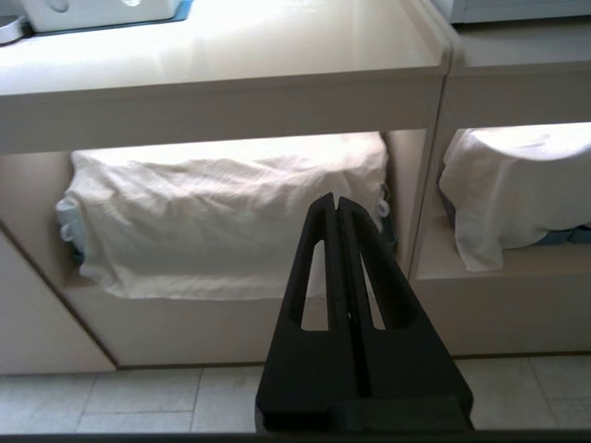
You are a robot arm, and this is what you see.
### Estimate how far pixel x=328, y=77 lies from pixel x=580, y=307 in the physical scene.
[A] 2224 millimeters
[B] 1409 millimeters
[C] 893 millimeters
[C] 893 millimeters

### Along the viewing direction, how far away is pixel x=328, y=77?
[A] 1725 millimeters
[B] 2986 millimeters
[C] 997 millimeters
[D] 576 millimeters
[D] 576 millimeters

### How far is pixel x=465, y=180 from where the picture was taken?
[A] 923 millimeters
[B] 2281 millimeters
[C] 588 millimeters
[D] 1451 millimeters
[A] 923 millimeters

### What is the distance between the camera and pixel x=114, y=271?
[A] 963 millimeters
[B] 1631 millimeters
[A] 963 millimeters

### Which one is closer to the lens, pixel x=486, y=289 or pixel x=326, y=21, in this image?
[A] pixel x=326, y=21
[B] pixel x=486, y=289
[A] pixel x=326, y=21

